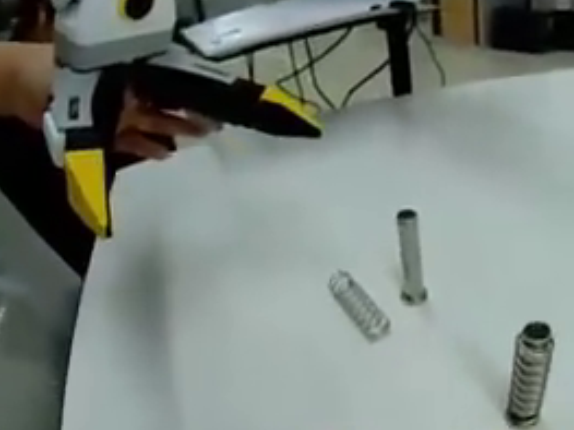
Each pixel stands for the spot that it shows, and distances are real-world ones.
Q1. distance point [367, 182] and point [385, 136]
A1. Close to 12.4 centimeters.

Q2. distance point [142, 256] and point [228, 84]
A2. Close to 18.3 centimeters.

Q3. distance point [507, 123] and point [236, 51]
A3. Close to 32.6 centimeters.

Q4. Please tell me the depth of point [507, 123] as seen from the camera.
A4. Depth: 50.3 centimeters.

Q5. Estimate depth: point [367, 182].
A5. 42.4 centimeters from the camera.

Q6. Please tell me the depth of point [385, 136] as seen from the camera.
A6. About 52.5 centimeters from the camera.

